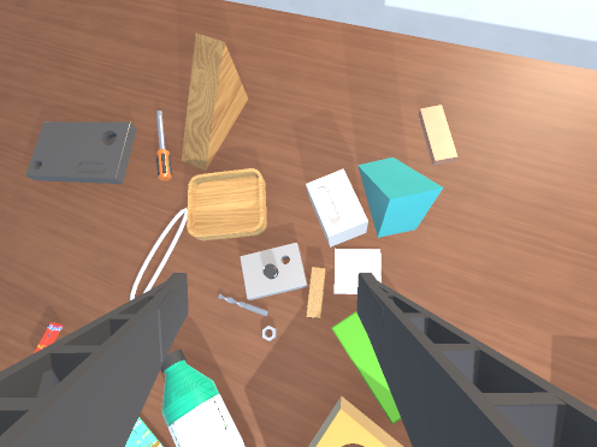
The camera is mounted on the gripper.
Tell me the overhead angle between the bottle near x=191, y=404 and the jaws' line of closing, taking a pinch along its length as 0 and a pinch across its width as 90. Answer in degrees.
58°
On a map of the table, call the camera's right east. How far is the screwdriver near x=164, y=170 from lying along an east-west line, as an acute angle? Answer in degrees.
78°
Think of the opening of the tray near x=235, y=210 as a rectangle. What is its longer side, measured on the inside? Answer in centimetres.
9.8 centimeters
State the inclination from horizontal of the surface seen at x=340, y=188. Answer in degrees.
0°
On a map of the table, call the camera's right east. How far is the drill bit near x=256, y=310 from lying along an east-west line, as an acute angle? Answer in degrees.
19°
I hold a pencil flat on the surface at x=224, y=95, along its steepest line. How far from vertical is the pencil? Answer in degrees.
0°
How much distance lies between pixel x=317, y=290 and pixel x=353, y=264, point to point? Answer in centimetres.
5.9 centimeters
